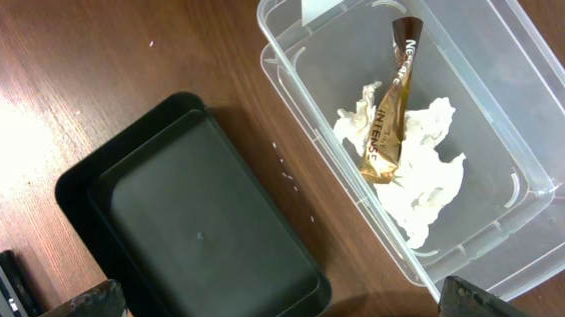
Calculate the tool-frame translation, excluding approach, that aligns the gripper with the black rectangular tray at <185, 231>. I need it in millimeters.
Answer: 113 to the left / 142 down
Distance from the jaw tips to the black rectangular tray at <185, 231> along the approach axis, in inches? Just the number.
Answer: 9.3
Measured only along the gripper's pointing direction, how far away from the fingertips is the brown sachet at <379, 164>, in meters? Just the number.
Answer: 0.237
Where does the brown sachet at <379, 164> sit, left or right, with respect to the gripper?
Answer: right
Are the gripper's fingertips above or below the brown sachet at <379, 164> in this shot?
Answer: below
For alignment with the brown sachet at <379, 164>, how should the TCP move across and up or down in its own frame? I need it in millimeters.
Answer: 96 to the right / 59 down
